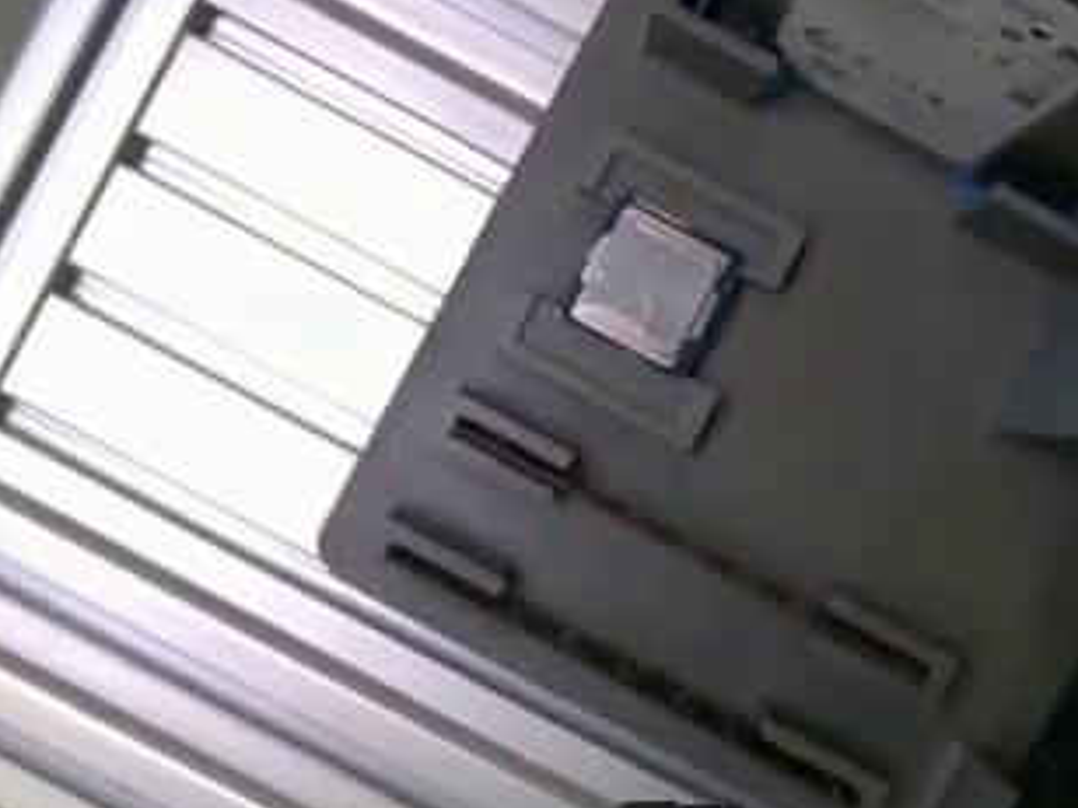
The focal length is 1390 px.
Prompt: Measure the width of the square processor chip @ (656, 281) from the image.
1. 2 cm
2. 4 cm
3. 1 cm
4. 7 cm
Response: 2

